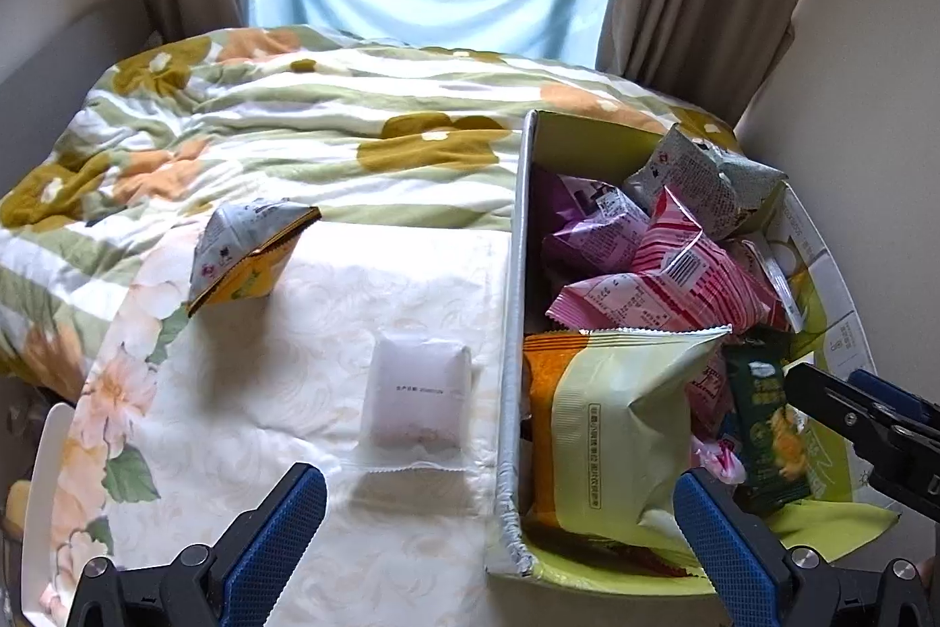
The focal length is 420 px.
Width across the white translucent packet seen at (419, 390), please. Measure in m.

0.065 meters.

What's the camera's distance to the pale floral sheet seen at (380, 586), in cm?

22.0 centimeters.

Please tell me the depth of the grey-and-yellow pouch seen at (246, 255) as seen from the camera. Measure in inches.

9.7 inches.

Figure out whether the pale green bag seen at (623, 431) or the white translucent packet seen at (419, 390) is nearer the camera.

The pale green bag.

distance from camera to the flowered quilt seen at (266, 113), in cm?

69.7 centimeters.

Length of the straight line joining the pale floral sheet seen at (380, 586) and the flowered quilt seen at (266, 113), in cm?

93.4 centimeters.

